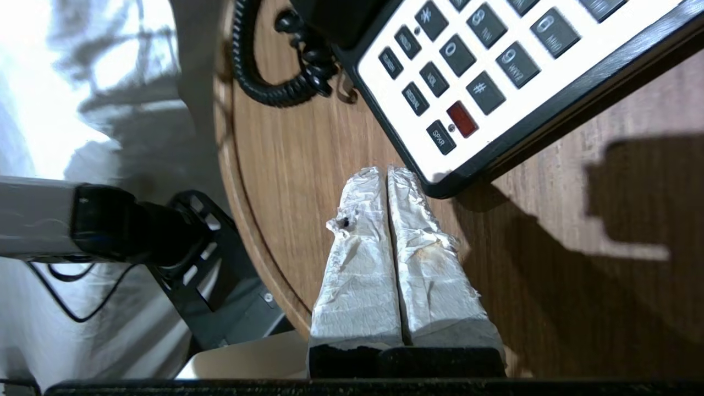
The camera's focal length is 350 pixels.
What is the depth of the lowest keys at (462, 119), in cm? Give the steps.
True size ~ 1.5 cm
Endpoints: (452, 105), (472, 134)
Apparent size = sqrt((472 - 452)**2 + (134 - 105)**2) = 35 px
Distance = focal length * true size / apparent size = 350 * 1.5 / 35 = 15.0 cm
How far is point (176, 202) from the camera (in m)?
0.580
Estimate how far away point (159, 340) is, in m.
0.802
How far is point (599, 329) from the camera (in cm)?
15.9
